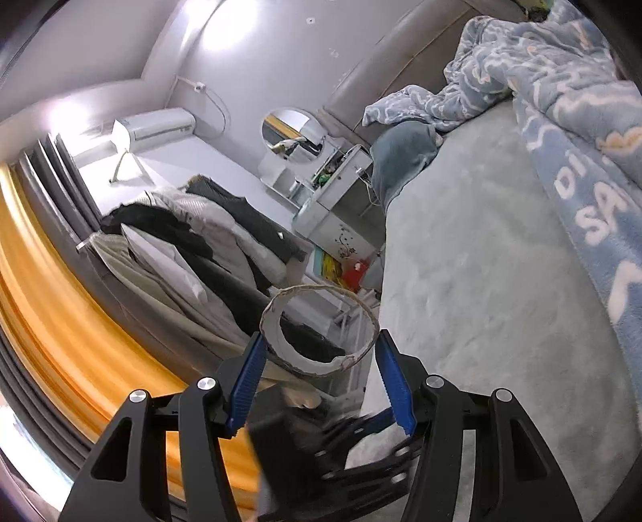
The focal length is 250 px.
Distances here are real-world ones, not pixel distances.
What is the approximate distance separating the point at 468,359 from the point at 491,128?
628 mm

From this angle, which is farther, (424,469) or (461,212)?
(461,212)

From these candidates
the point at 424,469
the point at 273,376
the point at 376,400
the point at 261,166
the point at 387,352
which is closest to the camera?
the point at 424,469

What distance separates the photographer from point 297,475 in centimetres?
12.4

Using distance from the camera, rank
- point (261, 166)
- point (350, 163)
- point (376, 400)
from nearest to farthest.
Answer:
point (376, 400) → point (350, 163) → point (261, 166)

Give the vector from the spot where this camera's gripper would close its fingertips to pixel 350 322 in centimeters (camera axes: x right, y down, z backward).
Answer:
(19.8, 29.6, -143.8)

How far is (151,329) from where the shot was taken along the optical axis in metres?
0.584

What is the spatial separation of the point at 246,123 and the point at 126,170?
105.8 cm

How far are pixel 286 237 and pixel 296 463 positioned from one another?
1.160 meters

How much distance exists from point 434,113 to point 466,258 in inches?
32.21

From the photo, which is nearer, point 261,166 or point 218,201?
point 218,201

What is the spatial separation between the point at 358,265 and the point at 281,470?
1.702 m

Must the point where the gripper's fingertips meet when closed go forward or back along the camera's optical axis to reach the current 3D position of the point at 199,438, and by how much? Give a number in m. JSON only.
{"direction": "back", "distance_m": 0.081}

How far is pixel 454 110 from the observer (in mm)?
672

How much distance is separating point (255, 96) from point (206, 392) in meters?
2.178

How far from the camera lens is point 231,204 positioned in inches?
45.19

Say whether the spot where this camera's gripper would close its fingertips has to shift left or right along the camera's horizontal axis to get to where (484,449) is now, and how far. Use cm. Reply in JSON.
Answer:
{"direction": "right", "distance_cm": 5.0}

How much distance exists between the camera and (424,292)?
0.393m

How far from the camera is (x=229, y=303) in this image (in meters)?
0.789

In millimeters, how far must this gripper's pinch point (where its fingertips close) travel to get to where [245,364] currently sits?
51

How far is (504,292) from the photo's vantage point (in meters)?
0.233

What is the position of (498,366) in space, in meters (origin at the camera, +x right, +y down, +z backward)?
(0.179, 0.095, -0.186)

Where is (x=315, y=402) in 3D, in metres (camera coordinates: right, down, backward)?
(-0.014, 0.460, -0.776)

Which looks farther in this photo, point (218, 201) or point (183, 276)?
point (218, 201)

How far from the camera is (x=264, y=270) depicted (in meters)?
1.227

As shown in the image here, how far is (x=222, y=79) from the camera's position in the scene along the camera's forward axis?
1531 millimetres

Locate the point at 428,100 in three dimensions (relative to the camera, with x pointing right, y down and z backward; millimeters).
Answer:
(477, -747, -817)
